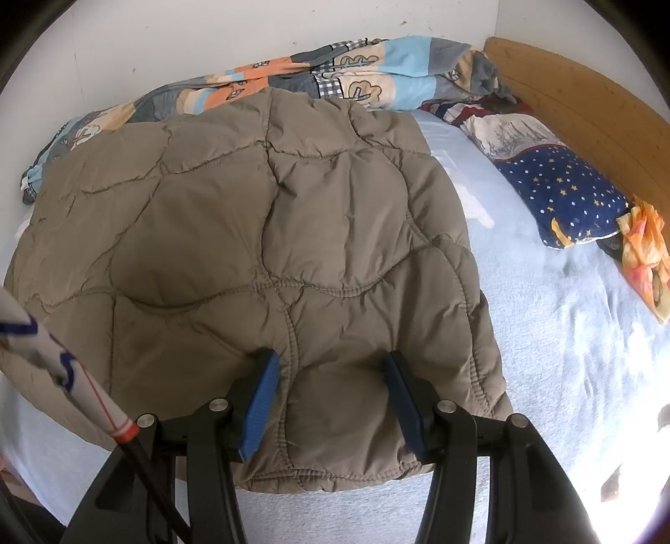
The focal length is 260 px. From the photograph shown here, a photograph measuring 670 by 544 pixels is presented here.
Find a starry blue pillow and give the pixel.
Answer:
[561,188]

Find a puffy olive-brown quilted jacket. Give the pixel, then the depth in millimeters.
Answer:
(260, 234), 133 millimeters

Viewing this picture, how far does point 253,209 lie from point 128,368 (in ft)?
0.357

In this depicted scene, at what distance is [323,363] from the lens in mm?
113

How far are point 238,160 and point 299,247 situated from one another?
7.7 cm

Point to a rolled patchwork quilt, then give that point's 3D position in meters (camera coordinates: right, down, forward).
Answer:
[292,75], at (-0.098, -0.548, 0.489)

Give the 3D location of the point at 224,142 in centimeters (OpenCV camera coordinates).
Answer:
(-7.5, -10.3, 15.0)

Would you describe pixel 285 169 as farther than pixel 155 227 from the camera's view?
Yes

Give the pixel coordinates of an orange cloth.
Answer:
(645, 260)

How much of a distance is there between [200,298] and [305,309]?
0.053 meters

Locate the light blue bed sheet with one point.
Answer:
(557, 317)

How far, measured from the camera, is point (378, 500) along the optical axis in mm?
121

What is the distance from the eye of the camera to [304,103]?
0.163 m

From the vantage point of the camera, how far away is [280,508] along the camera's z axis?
0.381 feet

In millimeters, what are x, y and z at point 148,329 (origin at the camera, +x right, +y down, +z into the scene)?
(-90, 20, 103)

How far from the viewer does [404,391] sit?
0.085m

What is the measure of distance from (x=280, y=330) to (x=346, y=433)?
55 millimetres

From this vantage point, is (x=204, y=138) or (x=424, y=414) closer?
(x=424, y=414)

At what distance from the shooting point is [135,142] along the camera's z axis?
0.152m

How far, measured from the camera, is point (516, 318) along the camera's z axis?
7.78 inches

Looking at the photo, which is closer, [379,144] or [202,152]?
[202,152]

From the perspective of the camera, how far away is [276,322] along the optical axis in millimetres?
117
